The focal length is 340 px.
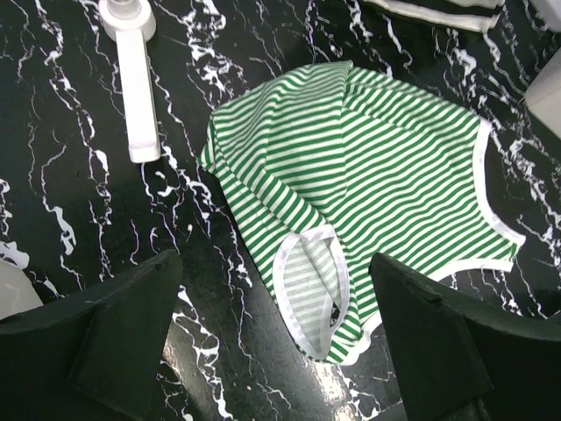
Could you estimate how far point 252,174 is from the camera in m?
0.336

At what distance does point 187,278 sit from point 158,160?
0.439 ft

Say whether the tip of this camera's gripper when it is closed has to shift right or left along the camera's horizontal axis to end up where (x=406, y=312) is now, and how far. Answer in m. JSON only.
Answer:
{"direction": "right", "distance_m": 0.042}

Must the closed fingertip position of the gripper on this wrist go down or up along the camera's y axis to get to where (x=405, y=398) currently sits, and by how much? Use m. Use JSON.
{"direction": "down", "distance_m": 0.041}

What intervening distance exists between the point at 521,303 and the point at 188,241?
0.401 meters

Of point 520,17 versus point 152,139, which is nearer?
point 152,139

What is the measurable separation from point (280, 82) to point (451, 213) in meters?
0.249

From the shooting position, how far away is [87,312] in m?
0.077

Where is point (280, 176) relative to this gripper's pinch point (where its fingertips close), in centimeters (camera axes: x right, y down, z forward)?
(0.0, -5.6, 19.3)

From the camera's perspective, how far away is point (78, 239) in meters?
0.348

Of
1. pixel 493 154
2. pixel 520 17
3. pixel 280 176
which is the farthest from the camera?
pixel 520 17

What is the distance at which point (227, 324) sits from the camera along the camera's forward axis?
0.352 metres

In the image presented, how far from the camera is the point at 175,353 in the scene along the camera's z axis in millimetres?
339

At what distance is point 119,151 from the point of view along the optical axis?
14.73 inches

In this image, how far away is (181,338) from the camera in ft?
1.124

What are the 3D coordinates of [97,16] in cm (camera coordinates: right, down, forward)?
(-22.1, -23.7, 40.5)

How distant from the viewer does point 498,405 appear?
0.222 feet

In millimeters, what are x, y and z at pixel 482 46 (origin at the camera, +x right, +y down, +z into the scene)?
(290, -242, 487)

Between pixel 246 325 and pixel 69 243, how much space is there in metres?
0.200

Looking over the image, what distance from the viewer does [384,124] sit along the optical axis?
370mm

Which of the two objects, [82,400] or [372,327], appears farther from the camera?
[372,327]

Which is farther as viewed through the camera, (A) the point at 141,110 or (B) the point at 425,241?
(B) the point at 425,241

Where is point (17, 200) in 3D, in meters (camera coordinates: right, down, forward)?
(-0.271, -0.014, 0.347)

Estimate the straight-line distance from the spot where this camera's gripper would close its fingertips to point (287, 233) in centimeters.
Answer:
21.1

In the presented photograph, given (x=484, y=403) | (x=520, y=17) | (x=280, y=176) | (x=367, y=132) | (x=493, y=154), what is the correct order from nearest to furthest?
(x=484, y=403) < (x=280, y=176) < (x=367, y=132) < (x=493, y=154) < (x=520, y=17)

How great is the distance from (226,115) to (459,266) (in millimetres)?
321

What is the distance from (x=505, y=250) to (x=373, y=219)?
164 millimetres
